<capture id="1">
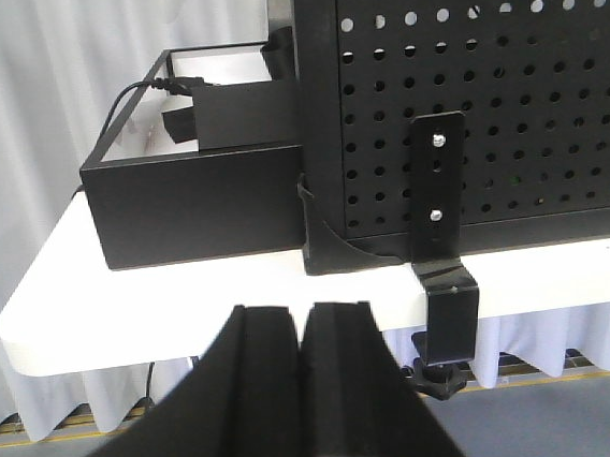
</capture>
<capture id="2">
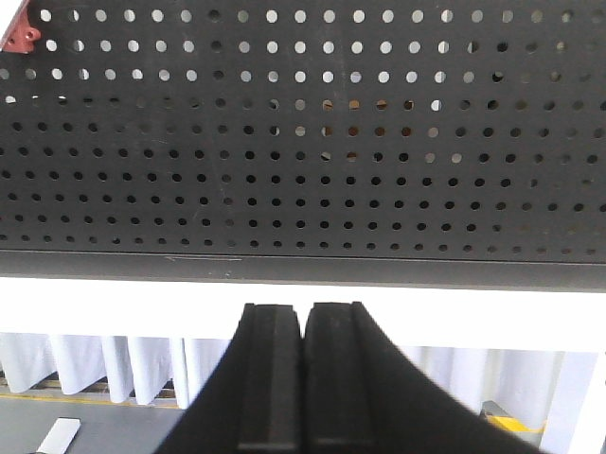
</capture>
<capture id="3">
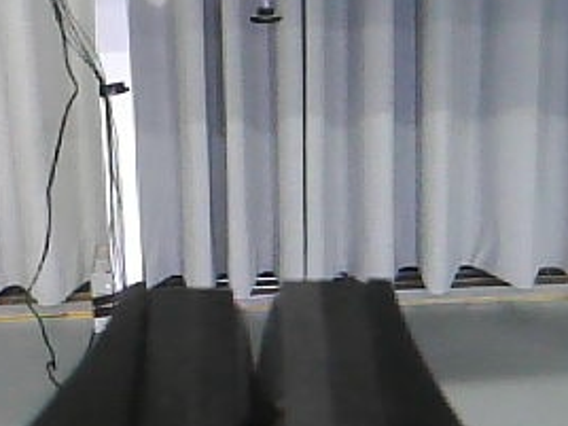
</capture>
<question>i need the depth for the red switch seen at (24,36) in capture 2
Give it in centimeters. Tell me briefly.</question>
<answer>The red switch seen at (24,36) in capture 2 sits about 26.7 cm away.</answer>
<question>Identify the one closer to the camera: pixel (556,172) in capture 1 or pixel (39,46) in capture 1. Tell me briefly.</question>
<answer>Pixel (556,172) in capture 1 sits closer.</answer>
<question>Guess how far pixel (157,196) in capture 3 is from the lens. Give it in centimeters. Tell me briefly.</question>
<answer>That's 204.0 cm.</answer>
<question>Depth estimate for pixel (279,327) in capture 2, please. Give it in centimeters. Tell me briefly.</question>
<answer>Roughly 10.1 cm.</answer>
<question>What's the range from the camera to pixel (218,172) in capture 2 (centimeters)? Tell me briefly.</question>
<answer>That's 30.6 cm.</answer>
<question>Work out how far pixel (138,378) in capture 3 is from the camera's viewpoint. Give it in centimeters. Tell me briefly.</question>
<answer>I'd estimate 10.0 cm.</answer>
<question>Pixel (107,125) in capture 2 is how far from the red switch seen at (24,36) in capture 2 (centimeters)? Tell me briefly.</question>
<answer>Just about 6.4 cm.</answer>
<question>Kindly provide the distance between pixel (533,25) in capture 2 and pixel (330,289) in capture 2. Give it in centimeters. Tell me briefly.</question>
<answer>About 20.5 cm, straight-line.</answer>
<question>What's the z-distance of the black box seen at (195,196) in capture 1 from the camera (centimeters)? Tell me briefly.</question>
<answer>I'd estimate 32.6 cm.</answer>
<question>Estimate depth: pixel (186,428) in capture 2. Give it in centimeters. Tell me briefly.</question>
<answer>Somewhere near 7.1 cm.</answer>
